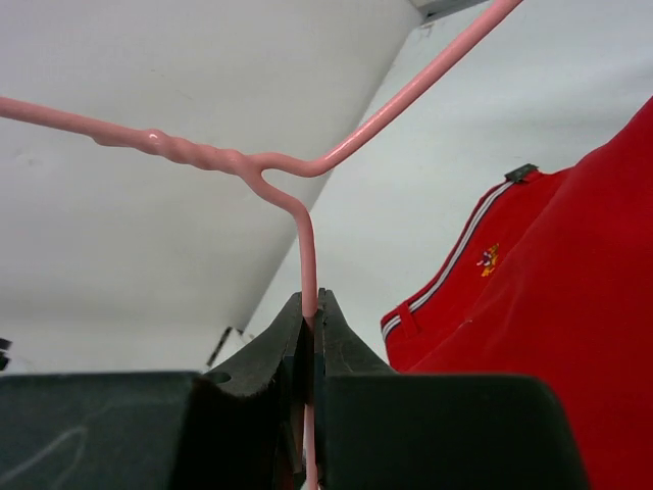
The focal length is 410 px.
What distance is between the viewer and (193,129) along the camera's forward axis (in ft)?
2.223

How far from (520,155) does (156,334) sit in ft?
2.193

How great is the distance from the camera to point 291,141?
0.748 m

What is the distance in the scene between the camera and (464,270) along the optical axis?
1.374ft

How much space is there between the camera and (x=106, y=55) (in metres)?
0.601

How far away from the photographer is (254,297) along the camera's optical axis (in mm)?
803

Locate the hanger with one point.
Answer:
[307, 240]

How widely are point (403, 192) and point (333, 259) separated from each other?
0.517 feet

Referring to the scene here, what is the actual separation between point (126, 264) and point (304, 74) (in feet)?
1.510

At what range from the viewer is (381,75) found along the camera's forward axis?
77.9 cm

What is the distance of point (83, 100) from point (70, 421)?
0.712 meters

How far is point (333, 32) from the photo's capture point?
721mm

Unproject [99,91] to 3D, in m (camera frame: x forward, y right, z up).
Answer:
(0.610, -0.350, 0.239)

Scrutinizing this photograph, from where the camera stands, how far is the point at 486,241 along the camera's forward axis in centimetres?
41.3

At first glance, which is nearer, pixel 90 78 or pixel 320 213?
pixel 90 78

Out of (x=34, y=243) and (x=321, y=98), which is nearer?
(x=34, y=243)

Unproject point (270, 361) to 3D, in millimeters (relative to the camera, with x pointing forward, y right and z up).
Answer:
(84, -12, -24)

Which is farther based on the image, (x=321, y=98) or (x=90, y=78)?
(x=321, y=98)
